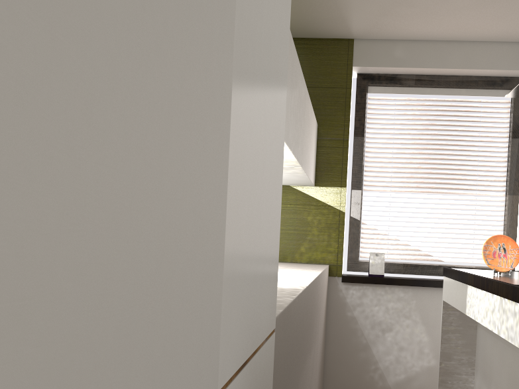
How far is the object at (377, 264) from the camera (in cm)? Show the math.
Edges: (377, 252), (376, 276)
Physical span ≈ 16.9 cm
Span in pixels = √((377 - 376)² + (276 - 252)²) = 24 px
Focal length ≈ 590 px
Distance = focal length · physical span / span in pixels = 590 · 16.9 / 24 = 415.5 cm
